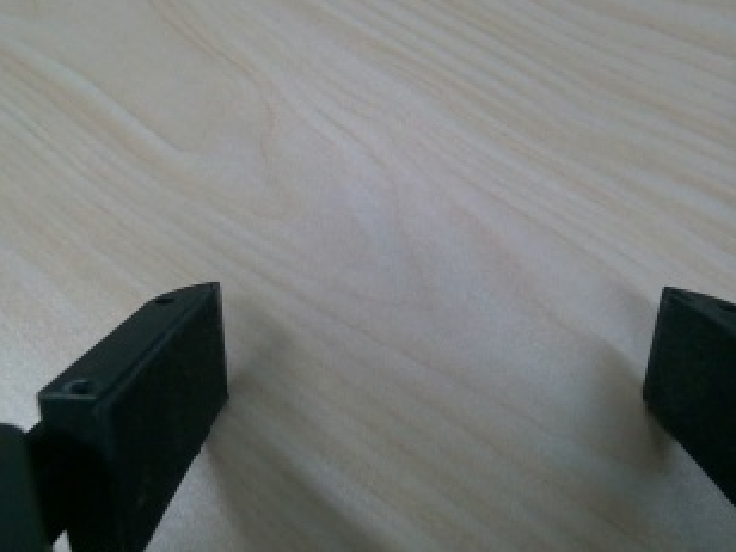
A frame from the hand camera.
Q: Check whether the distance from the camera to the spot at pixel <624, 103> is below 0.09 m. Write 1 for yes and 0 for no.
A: 0
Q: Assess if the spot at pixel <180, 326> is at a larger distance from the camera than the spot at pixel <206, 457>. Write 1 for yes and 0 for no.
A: 0
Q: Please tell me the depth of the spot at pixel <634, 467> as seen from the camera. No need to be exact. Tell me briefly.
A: About 0.09 m from the camera.
